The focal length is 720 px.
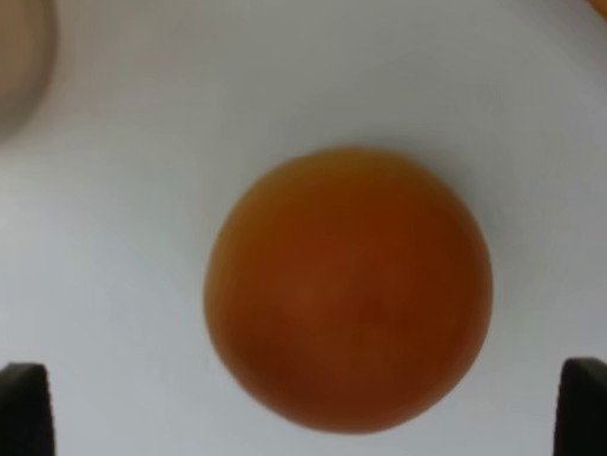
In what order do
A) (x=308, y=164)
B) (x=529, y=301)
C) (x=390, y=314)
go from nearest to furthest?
(x=390, y=314)
(x=308, y=164)
(x=529, y=301)

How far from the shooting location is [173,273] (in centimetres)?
20.2

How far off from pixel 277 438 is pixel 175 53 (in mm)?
115

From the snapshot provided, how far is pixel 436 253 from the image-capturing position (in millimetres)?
159

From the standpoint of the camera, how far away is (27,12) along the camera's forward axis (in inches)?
7.08

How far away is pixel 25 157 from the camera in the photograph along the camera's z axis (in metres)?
0.192

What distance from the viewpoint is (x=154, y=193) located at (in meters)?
0.197

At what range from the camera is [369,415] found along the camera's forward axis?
16.5 centimetres

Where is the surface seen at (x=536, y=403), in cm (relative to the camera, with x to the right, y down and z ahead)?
(7.0, 5.2, 21.9)

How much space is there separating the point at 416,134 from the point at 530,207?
0.040 m

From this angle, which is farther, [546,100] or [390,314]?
[546,100]

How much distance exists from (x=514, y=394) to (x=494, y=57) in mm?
99

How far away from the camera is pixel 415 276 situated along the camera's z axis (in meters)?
0.157

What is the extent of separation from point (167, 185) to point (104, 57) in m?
0.038

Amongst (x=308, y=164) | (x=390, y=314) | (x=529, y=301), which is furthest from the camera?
(x=529, y=301)

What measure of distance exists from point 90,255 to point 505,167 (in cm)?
11.8

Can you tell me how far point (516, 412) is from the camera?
0.720 ft

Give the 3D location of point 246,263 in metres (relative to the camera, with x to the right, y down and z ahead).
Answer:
(-0.013, 0.008, 0.161)

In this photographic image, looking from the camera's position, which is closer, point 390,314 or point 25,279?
point 390,314

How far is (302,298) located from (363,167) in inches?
1.41

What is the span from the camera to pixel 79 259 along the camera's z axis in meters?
0.199

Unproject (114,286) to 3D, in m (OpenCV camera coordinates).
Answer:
(-0.053, 0.016, 0.201)

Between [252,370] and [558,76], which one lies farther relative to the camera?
[558,76]
